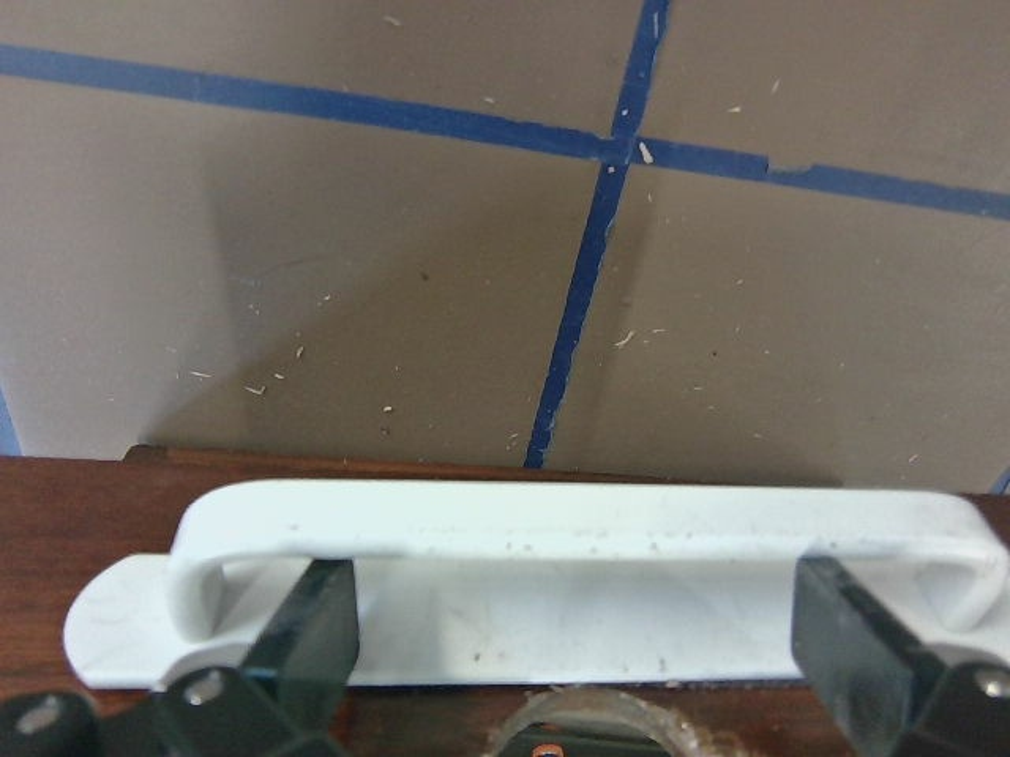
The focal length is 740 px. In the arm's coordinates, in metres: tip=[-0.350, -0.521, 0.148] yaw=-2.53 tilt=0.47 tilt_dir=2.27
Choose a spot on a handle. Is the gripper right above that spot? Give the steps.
Handle: at (584, 529)
Spot straight below the gripper: (535, 236)
Error right in the picture ≈ 0.001 m
Error up in the picture ≈ 0.022 m, after correcting for the viewing angle (in raw pixels, the point is below the landing spot)
Picture right, in the arm's axes = (cos(yaw), sin(yaw)) = (cos(-2.53), sin(-2.53)) = (-0.819, -0.574)
Picture up, in the arm's axes = (-sin(yaw), cos(yaw)) = (0.574, -0.819)
Move = error right * picture right + error up * picture up = 0.001 * (-0.819, -0.574) + 0.022 * (0.574, -0.819) = (0.012, -0.019) m
Goal = tip + move = (-0.350, -0.521) + (0.012, -0.019) = (-0.338, -0.540) m
Length of the move = sqrt(0.012^2 + (-0.019)^2) = 0.022 m
Lined up (within 0.02 m)? 0.022 >= 0.02, so no
